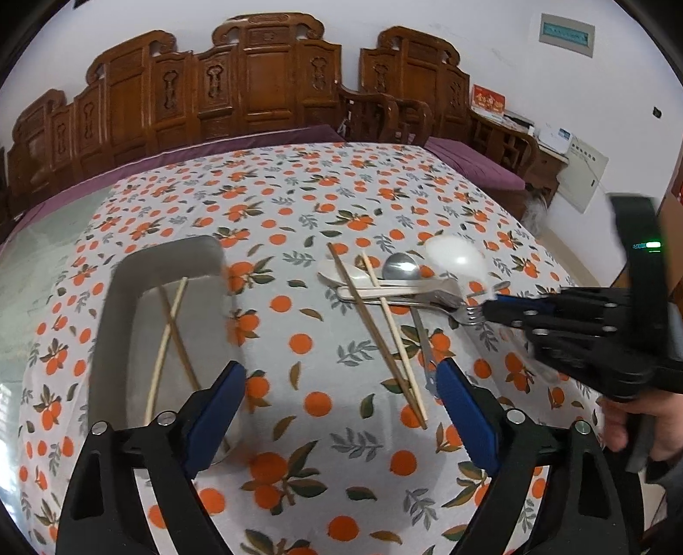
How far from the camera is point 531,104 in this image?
4.077 ft

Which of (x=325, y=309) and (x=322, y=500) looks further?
(x=325, y=309)

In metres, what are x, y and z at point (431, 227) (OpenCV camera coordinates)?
(0.136, -0.077, 0.381)

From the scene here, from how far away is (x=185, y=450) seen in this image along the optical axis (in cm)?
5.4

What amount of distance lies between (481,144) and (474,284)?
53.90 inches

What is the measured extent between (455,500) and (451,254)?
200mm

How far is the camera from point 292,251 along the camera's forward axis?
1.025ft

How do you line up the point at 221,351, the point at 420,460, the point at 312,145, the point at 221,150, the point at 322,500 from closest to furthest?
1. the point at 322,500
2. the point at 420,460
3. the point at 221,351
4. the point at 312,145
5. the point at 221,150

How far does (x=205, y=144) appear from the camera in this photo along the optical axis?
943 mm

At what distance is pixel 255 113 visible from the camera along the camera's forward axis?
1.012 m

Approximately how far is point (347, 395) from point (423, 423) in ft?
0.217

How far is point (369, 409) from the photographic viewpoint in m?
0.189

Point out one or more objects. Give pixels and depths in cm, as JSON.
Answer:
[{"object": "metal spoon", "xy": [401, 269], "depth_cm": 27.8}, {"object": "ladle", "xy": [457, 256], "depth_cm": 20.7}, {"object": "white spoon", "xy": [361, 280], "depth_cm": 28.5}, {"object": "knife", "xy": [424, 343], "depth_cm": 23.5}, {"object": "grey tray", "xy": [169, 265], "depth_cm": 24.1}, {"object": "orange-print cloth", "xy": [299, 200], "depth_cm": 39.8}]

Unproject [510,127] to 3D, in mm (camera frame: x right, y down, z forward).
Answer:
(983, -893, 1145)

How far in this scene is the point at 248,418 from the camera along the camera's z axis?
173 mm

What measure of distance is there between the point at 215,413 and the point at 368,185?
0.449 meters

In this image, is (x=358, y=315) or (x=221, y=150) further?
(x=221, y=150)

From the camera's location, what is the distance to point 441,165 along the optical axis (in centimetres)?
60.9
